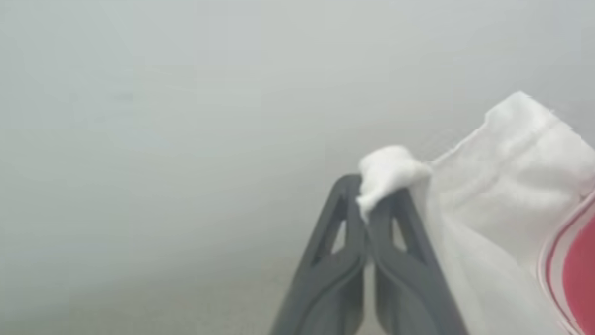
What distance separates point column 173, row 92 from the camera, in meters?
That's 0.577 m.
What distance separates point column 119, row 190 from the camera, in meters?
That's 0.619 m.
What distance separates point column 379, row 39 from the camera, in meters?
That's 0.578 m.
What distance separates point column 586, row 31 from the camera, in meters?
That's 0.604 m.
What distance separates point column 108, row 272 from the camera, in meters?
That's 0.665 m.
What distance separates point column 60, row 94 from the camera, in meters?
That's 0.564 m.
